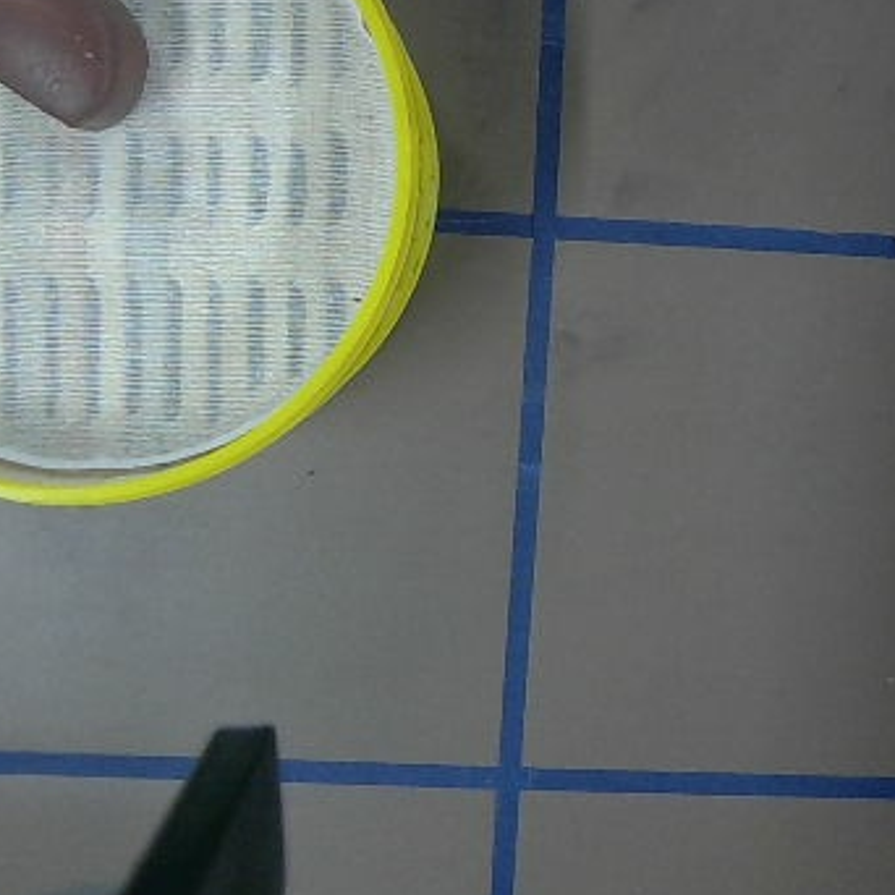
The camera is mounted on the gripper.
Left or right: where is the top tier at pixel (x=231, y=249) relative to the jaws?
left
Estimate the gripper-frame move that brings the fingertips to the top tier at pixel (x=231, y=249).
Left 123 millimetres, up 52 millimetres, forward 265 millimetres
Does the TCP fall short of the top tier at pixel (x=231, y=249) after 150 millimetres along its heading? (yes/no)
Yes
